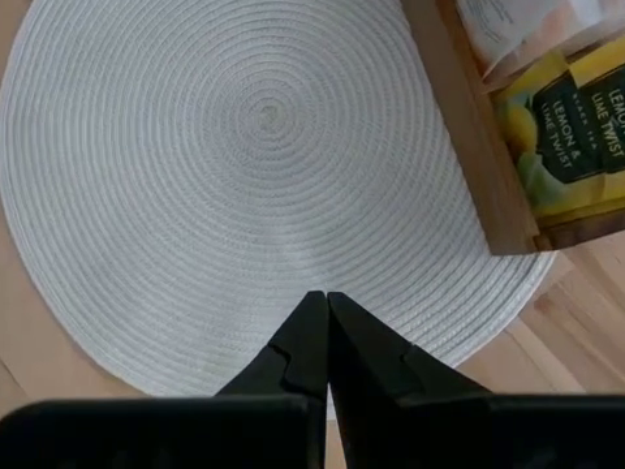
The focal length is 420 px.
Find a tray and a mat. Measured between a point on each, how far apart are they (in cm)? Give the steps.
Tray: pixel (473, 145), depth ≈ 22.5 cm
Mat: pixel (246, 171), depth ≈ 26.1 cm
Gap across the image ≈ 12.6 cm
Depth gap = 26.1 − 22.5 = 3.6 cm
Straight-line distance = √(gap across the image² + depth gap²) = √(12.6² + 3.6²) = 13.1 cm
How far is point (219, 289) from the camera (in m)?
0.258
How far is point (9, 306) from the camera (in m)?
0.270
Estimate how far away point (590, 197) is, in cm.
18.1
